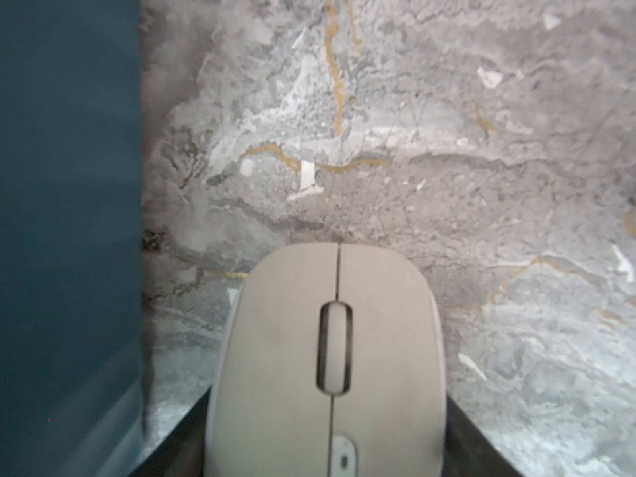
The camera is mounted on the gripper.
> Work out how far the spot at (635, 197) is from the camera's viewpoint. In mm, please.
75
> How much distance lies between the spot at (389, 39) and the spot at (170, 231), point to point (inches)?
3.4
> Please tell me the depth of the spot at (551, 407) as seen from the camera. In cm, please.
9.0
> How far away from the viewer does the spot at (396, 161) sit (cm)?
8.0
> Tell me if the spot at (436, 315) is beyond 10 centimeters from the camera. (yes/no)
No
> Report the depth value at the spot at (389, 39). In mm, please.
74
